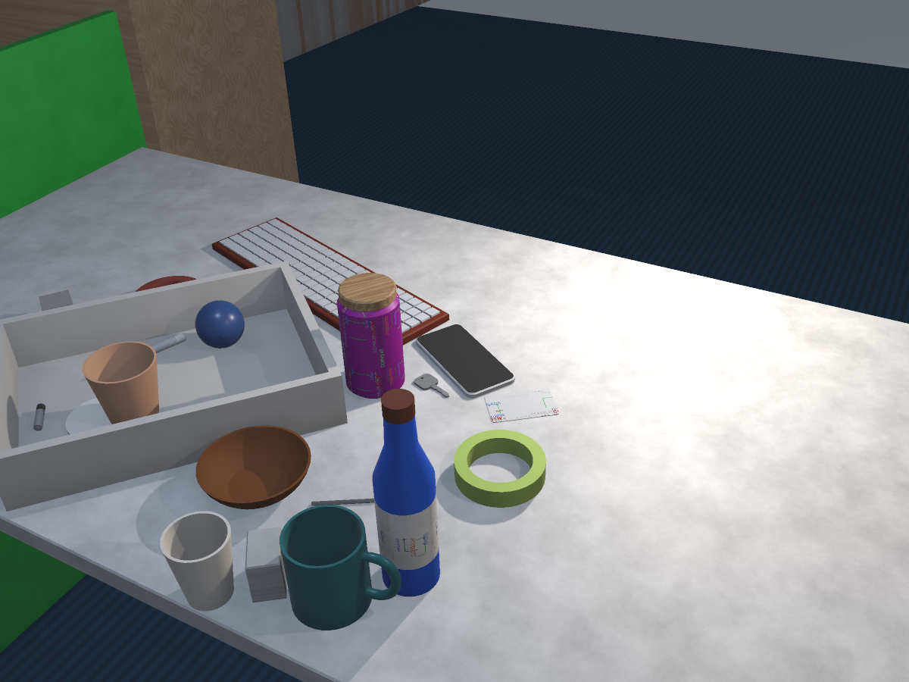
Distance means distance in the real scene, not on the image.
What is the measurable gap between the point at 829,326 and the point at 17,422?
3.599 ft

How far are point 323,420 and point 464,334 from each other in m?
0.258

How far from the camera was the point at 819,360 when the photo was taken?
48.98 inches

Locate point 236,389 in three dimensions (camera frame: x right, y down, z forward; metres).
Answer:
(-0.287, 0.063, 1.220)

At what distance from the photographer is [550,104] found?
437.1cm

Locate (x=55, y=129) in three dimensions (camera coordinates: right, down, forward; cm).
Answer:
(-73.4, -38.8, 170.5)

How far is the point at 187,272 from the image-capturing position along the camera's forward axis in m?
1.478

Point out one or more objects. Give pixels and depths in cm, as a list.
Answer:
- mug (336, 583): 86.9 cm
- cup (128, 392): 111.1 cm

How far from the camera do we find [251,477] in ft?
3.542

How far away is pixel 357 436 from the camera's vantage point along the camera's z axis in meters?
1.141

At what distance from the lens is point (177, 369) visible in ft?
4.131

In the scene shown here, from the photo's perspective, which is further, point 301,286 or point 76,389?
point 301,286

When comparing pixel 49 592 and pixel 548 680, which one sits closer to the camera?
pixel 548 680

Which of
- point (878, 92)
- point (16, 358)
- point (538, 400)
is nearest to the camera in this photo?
point (538, 400)

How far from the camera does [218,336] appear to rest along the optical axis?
1.259m

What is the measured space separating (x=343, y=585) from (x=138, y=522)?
0.961 ft

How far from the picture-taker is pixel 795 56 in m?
4.840

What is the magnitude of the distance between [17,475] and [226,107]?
195.6 cm
